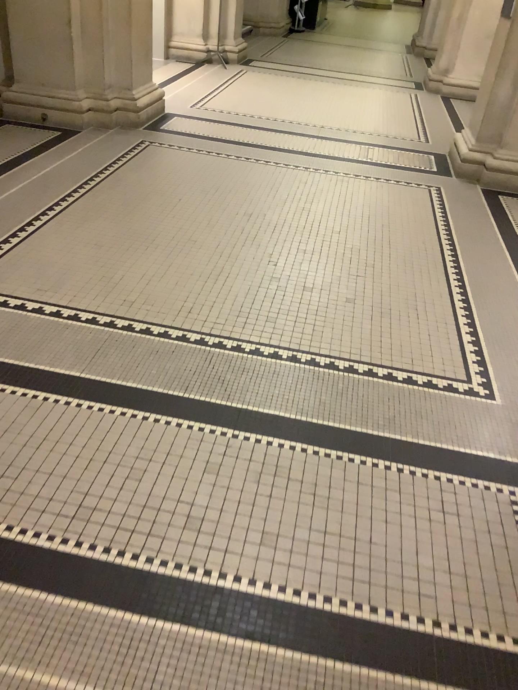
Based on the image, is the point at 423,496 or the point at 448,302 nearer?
the point at 423,496

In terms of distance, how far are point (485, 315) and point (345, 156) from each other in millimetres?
2556

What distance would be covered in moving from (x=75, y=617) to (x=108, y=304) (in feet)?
4.84

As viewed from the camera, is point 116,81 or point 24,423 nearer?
point 24,423

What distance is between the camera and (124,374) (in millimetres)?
2188

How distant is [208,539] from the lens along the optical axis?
1.61 m

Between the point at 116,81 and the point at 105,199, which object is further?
the point at 116,81

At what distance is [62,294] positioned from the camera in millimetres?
2621

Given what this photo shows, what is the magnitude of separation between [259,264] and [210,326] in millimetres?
684

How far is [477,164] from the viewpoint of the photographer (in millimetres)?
4676

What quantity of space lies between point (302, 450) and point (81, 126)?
4.09 metres

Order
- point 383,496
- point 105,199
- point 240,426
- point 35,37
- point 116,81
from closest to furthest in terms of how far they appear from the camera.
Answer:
point 383,496
point 240,426
point 105,199
point 35,37
point 116,81

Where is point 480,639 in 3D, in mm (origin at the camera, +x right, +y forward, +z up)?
(558, 1439, -757)

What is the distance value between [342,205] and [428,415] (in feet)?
7.11

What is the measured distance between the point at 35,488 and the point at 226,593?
2.15ft

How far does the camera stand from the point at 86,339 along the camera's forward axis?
7.66 ft

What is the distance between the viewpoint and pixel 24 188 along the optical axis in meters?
3.66

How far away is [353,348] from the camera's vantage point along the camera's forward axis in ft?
8.13

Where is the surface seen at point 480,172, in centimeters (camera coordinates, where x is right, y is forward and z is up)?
(181, 466, 134)

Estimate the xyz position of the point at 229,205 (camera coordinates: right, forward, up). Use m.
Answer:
(-0.19, 3.74, 0.87)

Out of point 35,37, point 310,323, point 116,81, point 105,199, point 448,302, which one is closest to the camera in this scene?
point 310,323

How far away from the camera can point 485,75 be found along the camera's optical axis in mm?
4484

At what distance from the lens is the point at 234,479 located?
181 cm
